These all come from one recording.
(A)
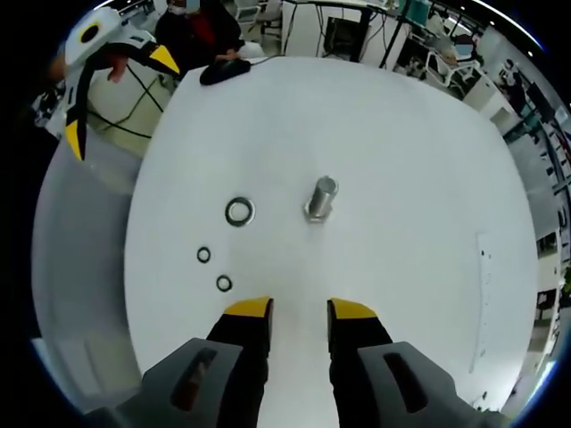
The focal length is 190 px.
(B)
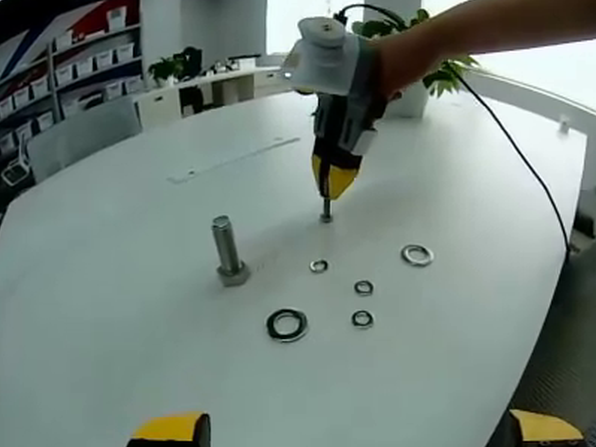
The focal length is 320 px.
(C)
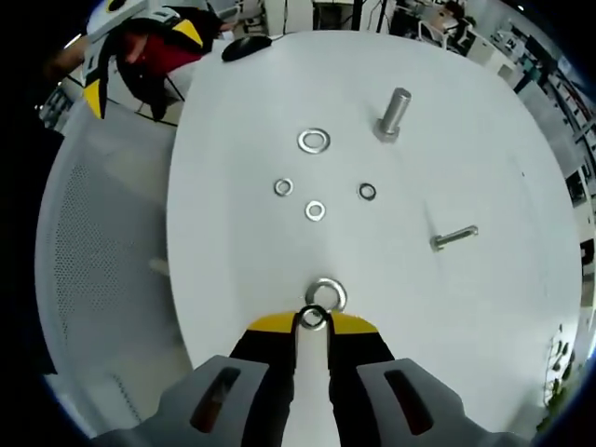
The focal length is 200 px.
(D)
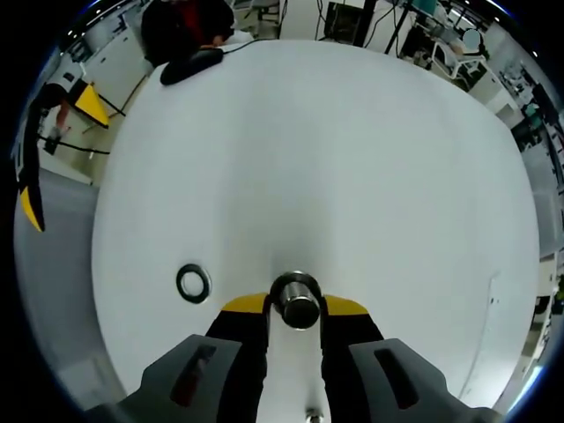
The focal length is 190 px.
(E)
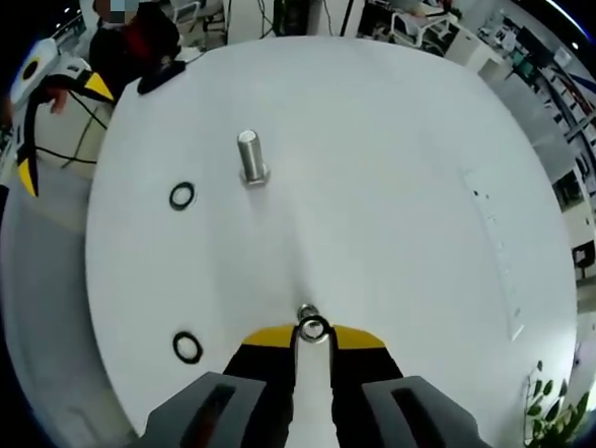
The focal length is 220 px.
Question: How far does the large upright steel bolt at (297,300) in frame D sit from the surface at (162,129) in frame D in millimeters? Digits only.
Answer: 233

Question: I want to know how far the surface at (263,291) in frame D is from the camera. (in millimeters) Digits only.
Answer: 138

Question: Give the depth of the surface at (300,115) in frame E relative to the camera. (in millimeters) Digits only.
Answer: 269

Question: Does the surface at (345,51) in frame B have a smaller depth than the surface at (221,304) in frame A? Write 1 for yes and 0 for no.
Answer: 0

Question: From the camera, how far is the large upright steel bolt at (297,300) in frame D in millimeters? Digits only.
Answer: 80

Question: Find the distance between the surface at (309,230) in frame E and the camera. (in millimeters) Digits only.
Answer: 216

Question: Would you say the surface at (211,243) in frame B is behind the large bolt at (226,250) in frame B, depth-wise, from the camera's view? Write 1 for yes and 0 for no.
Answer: 1

